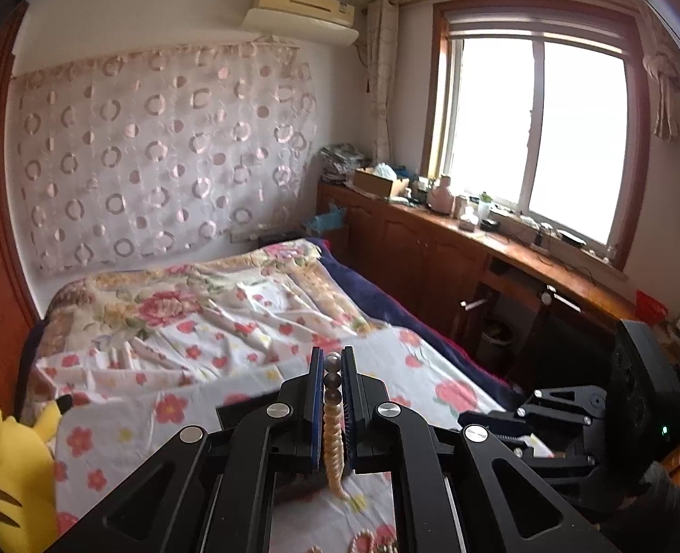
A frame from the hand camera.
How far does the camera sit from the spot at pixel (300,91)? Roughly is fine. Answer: 1.8 metres
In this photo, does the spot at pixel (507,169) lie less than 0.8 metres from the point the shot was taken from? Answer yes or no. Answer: No
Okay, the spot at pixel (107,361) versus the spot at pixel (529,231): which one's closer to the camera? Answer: The spot at pixel (107,361)
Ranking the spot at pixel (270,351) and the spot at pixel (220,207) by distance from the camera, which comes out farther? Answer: The spot at pixel (220,207)
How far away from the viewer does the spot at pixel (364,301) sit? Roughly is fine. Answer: 1.1 metres
